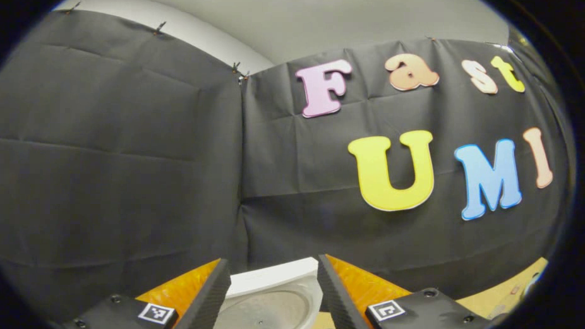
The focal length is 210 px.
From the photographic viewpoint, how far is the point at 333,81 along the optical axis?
928 mm

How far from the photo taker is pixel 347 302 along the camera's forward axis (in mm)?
77

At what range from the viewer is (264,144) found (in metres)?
0.997

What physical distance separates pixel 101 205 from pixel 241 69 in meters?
1.282

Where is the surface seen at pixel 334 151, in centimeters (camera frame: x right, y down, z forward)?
(17.8, -6.4, 83.8)

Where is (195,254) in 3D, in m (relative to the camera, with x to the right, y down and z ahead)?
(-0.370, 0.397, 0.647)

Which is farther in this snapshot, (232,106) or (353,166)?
(232,106)

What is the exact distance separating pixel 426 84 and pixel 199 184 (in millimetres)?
1108

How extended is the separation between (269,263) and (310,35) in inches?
105.71

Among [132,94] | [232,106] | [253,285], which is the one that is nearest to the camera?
[253,285]

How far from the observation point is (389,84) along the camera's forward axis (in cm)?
78.6

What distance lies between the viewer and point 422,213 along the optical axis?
615 mm

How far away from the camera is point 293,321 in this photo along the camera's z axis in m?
0.265

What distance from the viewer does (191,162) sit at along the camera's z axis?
754mm

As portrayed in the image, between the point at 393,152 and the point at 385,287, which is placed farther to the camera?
the point at 393,152

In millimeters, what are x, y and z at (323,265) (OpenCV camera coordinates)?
(24, 82, 127)

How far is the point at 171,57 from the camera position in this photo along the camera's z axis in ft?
2.357

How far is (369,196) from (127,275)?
0.921 meters

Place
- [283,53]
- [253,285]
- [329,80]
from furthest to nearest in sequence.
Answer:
[283,53], [329,80], [253,285]

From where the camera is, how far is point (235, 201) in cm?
91.2

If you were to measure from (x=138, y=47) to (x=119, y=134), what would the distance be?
19.48 inches

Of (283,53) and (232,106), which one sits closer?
(232,106)

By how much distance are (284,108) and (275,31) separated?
184.8 centimetres
